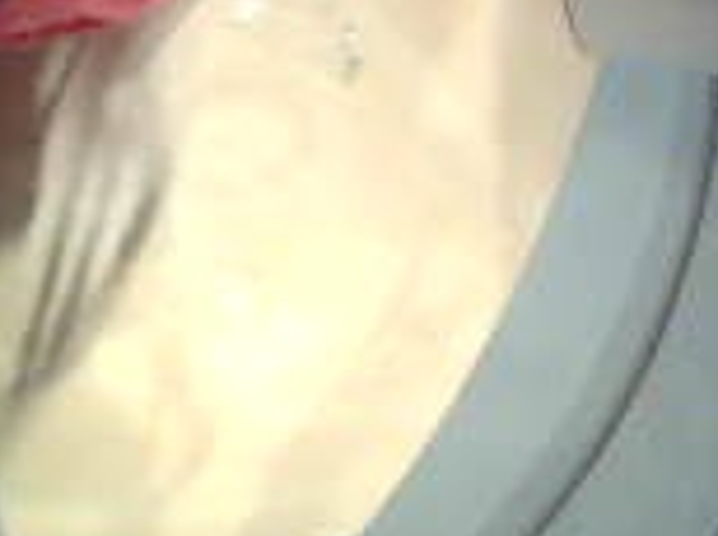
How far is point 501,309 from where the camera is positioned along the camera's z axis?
1.031ft

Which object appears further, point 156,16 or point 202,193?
point 202,193

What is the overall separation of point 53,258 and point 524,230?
312 mm

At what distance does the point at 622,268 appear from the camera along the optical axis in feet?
1.982

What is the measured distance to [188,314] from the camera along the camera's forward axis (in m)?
0.128

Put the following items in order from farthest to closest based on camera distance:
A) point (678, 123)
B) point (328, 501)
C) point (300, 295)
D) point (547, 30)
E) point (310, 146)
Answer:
point (678, 123)
point (328, 501)
point (547, 30)
point (300, 295)
point (310, 146)

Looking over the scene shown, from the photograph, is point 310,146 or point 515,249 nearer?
point 310,146

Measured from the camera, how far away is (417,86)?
0.491 feet

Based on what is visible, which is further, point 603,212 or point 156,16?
point 603,212

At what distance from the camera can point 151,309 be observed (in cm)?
11.8

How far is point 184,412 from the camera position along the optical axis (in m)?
0.145

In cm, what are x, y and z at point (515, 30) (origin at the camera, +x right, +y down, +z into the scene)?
(10.3, -14.9, 17.9)

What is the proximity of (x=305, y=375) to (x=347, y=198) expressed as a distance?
3.72 inches

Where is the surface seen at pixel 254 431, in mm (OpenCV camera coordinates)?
(-54, 87, 177)

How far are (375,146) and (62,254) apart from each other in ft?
0.422

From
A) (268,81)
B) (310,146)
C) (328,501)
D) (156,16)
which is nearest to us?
(156,16)

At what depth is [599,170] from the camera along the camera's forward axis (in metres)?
0.650

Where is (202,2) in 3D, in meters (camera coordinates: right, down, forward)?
(-0.050, -0.080, 0.083)

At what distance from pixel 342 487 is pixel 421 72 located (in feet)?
0.974

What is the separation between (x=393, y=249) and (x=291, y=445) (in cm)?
13.0

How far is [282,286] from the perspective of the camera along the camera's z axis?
0.491ft

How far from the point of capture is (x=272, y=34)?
10.1 cm

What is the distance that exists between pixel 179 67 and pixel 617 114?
2.914 feet
